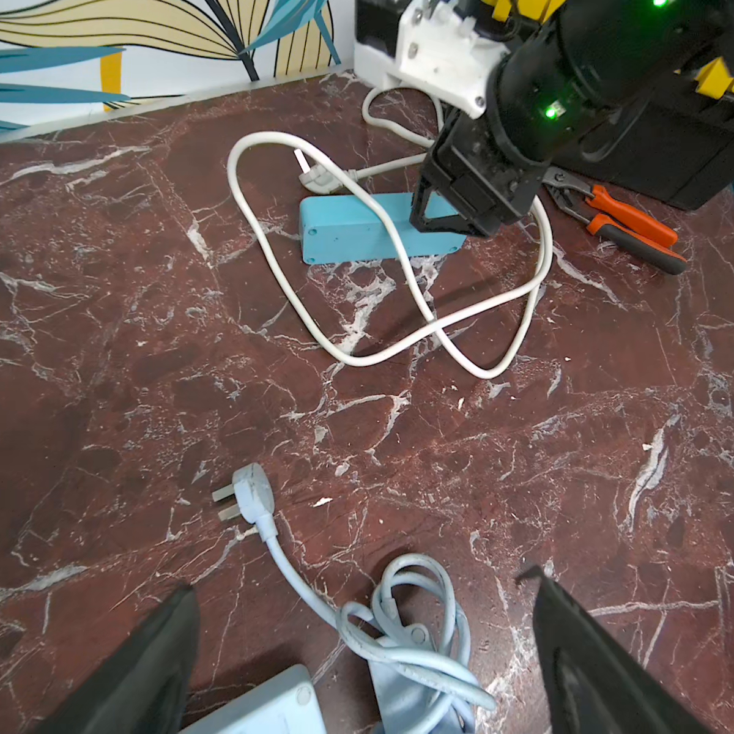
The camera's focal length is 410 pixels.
(1) Counting pixel rows from the top of the image, which of the plug located at (251,487) or the teal power strip located at (344,235) has the lower row index?
Solution: The teal power strip.
(2) Using top-left origin pixel coordinates, which of the plug located at (251,487) or the teal power strip located at (344,235) has the minimum vertical coordinate?
Solution: The teal power strip.
(3) Pulling the plug located at (251,487) toward the side edge of the photo it's closest to: left or right?
Solution: Left.
